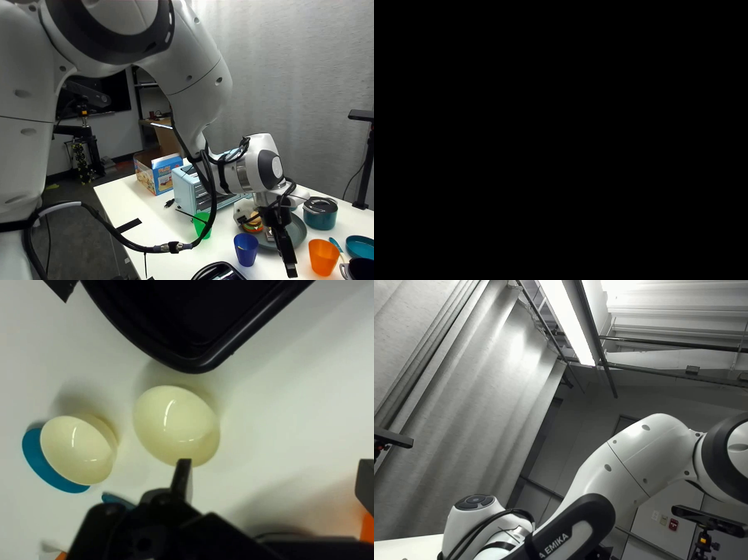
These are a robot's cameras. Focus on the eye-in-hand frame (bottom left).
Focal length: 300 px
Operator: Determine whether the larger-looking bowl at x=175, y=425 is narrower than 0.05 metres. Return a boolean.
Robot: False
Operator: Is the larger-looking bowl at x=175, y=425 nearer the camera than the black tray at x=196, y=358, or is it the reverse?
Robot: black tray
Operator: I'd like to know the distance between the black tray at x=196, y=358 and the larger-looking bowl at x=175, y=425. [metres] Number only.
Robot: 0.089
